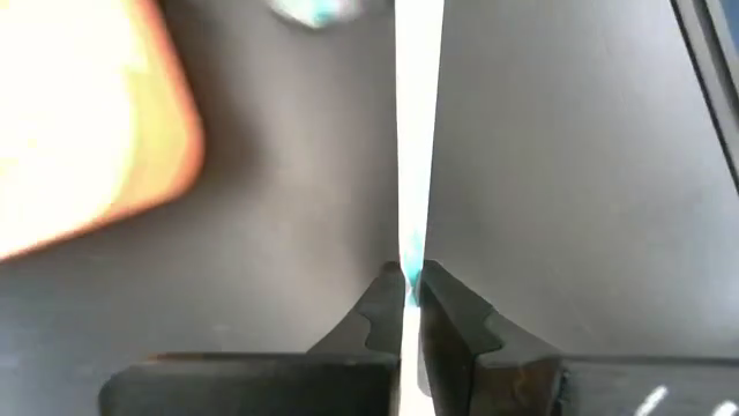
how far away is the spot at pixel [66, 249] from the camera in this shot
Answer in mm. Answer: Roughly 198 mm.
Distance, the spot at pixel [247, 257] to the spot at pixel [277, 78]? Answer in mm. Answer: Roughly 93 mm.
Measure how far the spot at pixel [66, 249] and the spot at pixel [473, 282] are from each other. Answer in mm. Answer: Roughly 217 mm.
How far is the spot at pixel [277, 78] from where the picture was taken? Answer in mm. Answer: Roughly 189 mm.
Work out how far the spot at pixel [619, 104] is from the spot at pixel [254, 349]. Answer in mm. Answer: Roughly 226 mm.
Is the spot at pixel [619, 104] at less than 100 mm from the camera? Answer: No.
what is distance of the spot at pixel [473, 282] to the camera
Answer in mm. Answer: Roughly 195 mm.
